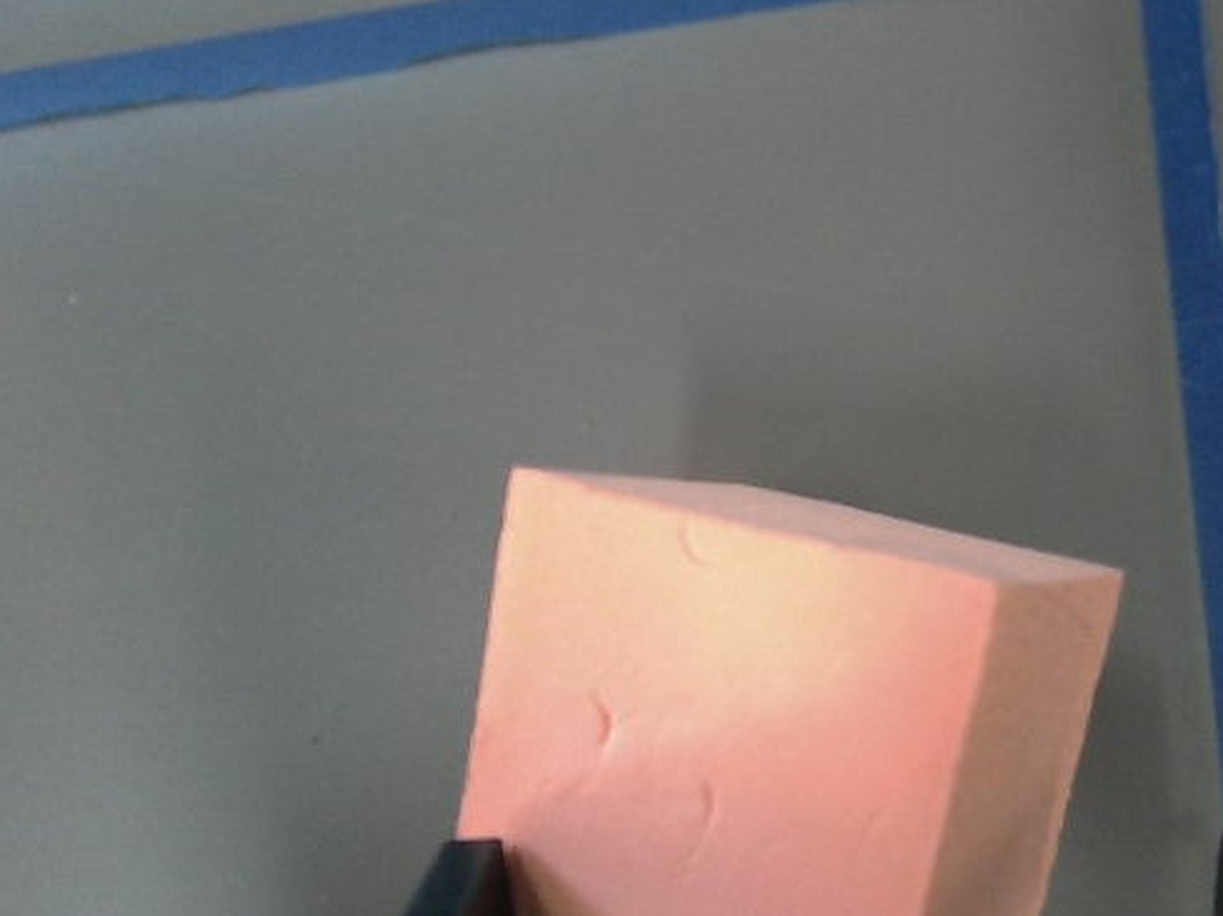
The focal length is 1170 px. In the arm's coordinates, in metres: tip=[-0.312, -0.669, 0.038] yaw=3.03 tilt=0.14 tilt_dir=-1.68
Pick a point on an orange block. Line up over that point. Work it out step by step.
Orange block: at (784, 824)
Going straight down, the gripper lands at: (862, 868)
Error right in the picture ≈ -0.010 m
Error up in the picture ≈ 0.015 m
Picture right, in the arm's axes = (cos(yaw), sin(yaw)) = (cos(3.03), sin(3.03)) = (-0.994, 0.111)
Picture up, in the arm's axes = (-sin(yaw), cos(yaw)) = (-0.111, -0.994)
Move = error right × picture right + error up × picture up = -0.010 × (-0.994, 0.111) + 0.015 × (-0.111, -0.994) = (0.008, -0.016) m
Target = tip + move = (-0.312, -0.669) + (0.008, -0.016) = (-0.304, -0.685) m
Length of the move = √(0.008² + (-0.016)²) = 0.018 m
Lined up before moving (within 0.02 m)? 0.018 < 0.02, so yes
